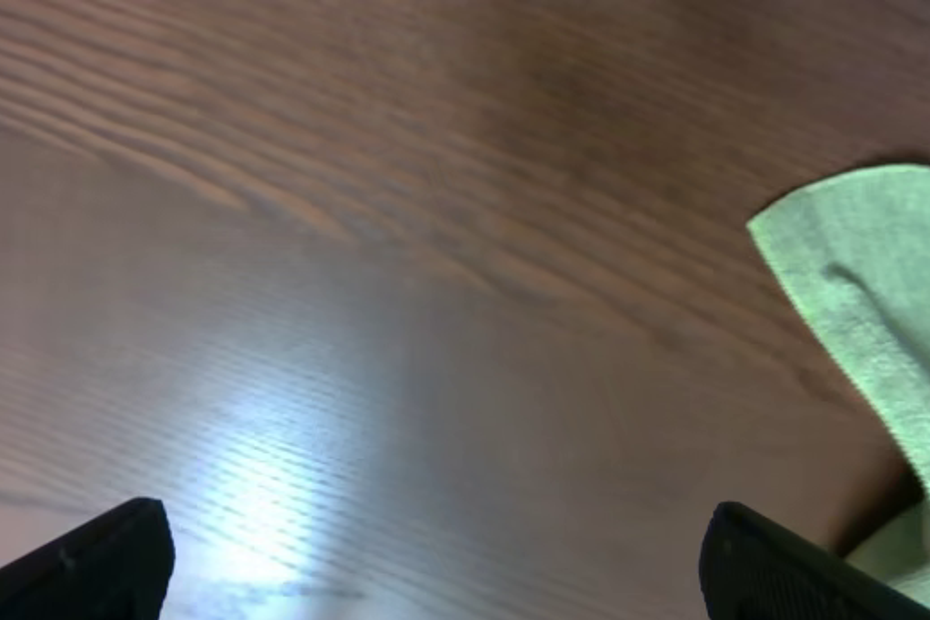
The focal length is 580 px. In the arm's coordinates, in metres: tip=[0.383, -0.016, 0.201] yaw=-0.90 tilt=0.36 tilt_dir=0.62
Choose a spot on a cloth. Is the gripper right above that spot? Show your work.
Cloth: at (878, 241)
Going straight down, the gripper lands at: (419, 350)
Gap right in the picture ≈ 0.239 m
Gap up in the picture ≈ 0.061 m
Picture right, in the arm's axes = (cos(yaw), sin(yaw)) = (cos(-0.90), sin(-0.90)) = (0.622, -0.783)
Picture up, in the arm's axes = (-sin(yaw), cos(yaw)) = (0.783, 0.622)
Move = gap right × picture right + gap up × picture up = 0.239 × (0.622, -0.783) + 0.061 × (0.783, 0.622) = (0.196, -0.149) m
Goal = tip + move = (0.383, -0.016) + (0.196, -0.149) = (0.579, -0.165) m
Length of the move = √(0.196² + (-0.149)²) = 0.246 m
Lined up (within 0.02 m)? 0.246 ≥ 0.02, so no
